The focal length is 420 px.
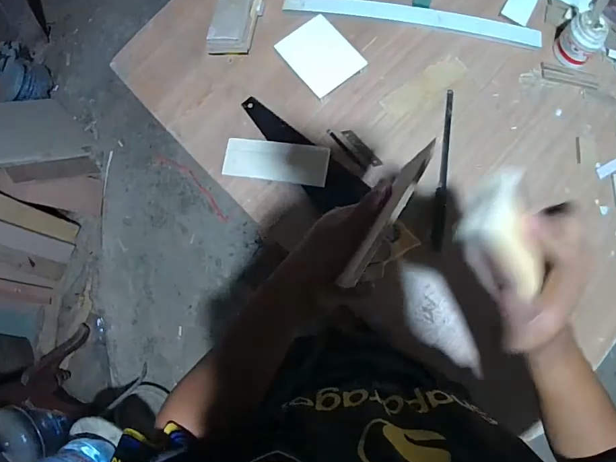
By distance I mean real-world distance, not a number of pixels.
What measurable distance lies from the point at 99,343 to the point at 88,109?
1.065 m

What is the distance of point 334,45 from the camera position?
74.1 centimetres

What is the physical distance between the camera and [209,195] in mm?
1569

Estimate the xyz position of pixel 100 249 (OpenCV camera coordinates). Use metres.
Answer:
(-0.880, 0.088, 1.596)

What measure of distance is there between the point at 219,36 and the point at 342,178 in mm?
365

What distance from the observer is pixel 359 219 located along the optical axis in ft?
1.204

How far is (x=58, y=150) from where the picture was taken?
158.0cm

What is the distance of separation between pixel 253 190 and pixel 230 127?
0.135 m

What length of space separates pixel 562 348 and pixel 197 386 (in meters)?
0.334

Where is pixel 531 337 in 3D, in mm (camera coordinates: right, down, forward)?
(156, 78, 257)

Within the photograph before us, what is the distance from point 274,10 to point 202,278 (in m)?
1.019

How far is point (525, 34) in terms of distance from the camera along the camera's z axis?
2.297ft

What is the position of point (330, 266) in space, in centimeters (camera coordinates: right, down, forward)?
(2.0, 3.3, 37.8)

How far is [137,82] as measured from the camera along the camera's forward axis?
0.823 m

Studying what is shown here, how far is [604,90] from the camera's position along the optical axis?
0.674 meters

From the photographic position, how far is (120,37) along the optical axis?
5.692 ft

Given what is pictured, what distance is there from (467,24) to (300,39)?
1.129ft

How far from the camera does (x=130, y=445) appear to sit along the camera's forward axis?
0.325 meters
